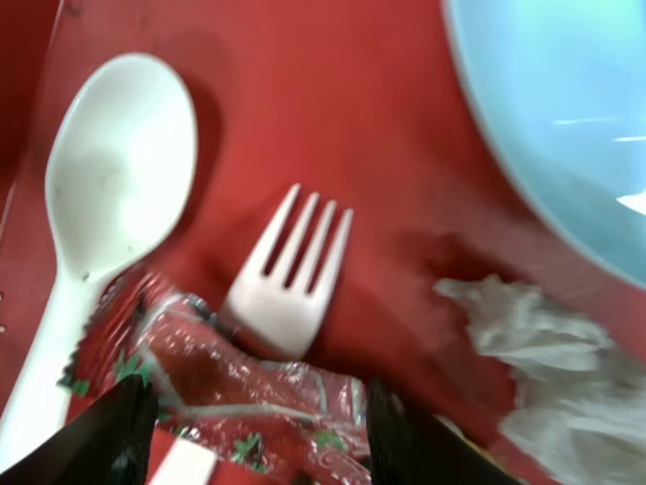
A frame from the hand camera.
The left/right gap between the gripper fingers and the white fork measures 0.004 m right.
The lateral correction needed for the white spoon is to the left.
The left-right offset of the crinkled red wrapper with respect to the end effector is 0.004 m right.
